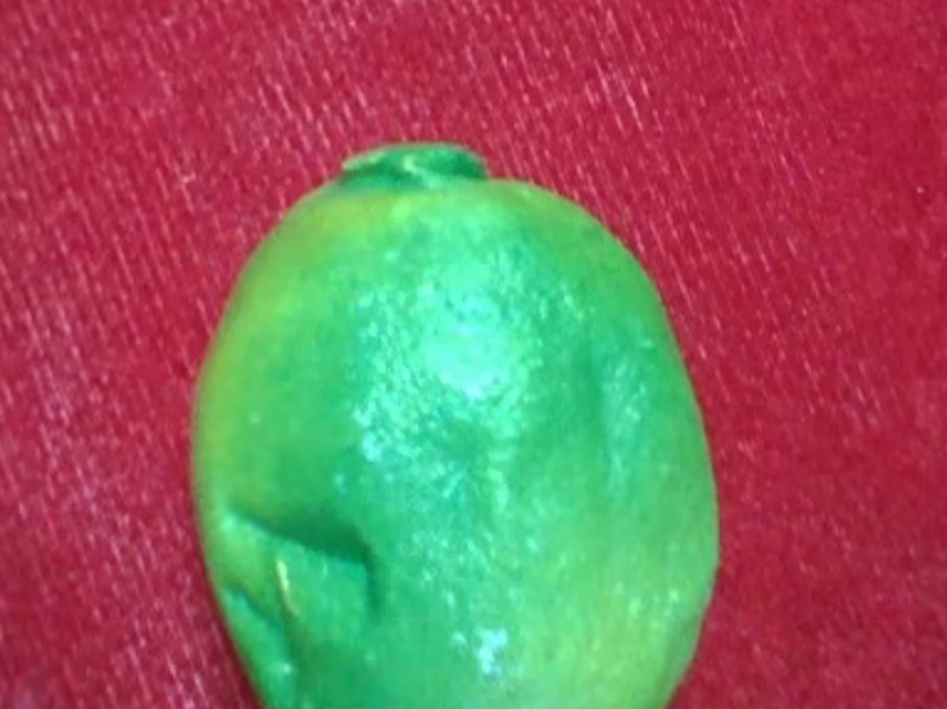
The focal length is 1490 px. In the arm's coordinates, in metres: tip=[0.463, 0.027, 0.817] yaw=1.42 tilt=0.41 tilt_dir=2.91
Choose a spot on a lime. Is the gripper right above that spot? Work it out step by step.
Lime: pixel (456, 502)
Spot straight below the gripper: (470, 536)
Error right in the picture ≈ -0.002 m
Error up in the picture ≈ 0.004 m
Picture right, in the arm's axes = (cos(yaw), sin(yaw)) = (cos(1.42), sin(1.42)) = (0.150, 0.989)
Picture up, in the arm's axes = (-sin(yaw), cos(yaw)) = (-0.989, 0.150)
Move = error right × picture right + error up × picture up = -0.002 × (0.150, 0.989) + 0.004 × (-0.989, 0.150) = (-0.004, -0.001) m
Goal = tip + move = (0.463, 0.027) + (-0.004, -0.001) = (0.459, 0.026) m
Length of the move = √((-0.004)² + (-0.001)²) = 0.004 m
Lined up (within 0.02 m)? 0.004 < 0.02, so yes
